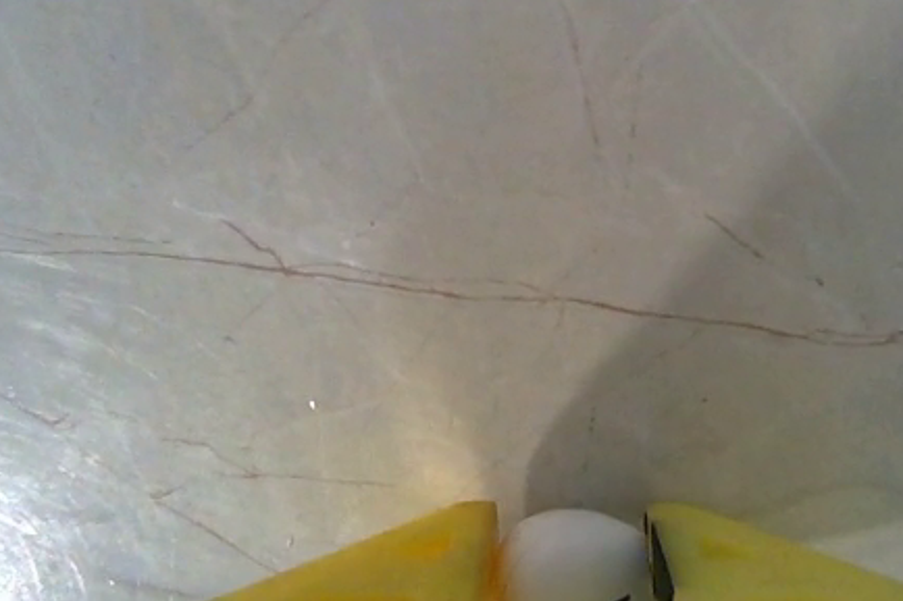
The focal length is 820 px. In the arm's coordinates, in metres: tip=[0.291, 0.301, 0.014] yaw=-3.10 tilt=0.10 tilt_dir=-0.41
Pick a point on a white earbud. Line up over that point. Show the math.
White earbud: pixel (571, 575)
Where the gripper would land: (573, 546)
Offset right in the picture: about 0.000 m
Offset up in the picture: about 0.003 m
Picture right, in the arm's axes = (cos(yaw), sin(yaw)) = (cos(-3.10), sin(-3.10)) = (-0.999, -0.042)
Picture up, in the arm's axes = (-sin(yaw), cos(yaw)) = (0.042, -0.999)
Move = offset right * picture right + offset up * picture up = 0.000 * (-0.999, -0.042) + 0.003 * (0.042, -0.999) = (0.000, -0.003) m
New position = tip + move = (0.291, 0.301) + (0.000, -0.003) = (0.291, 0.298) m
Distance to move = sqrt(0.000^2 + (-0.003)^2) = 0.003 m
Lined up before moving (within 0.02 m)? 0.003 < 0.02, so yes
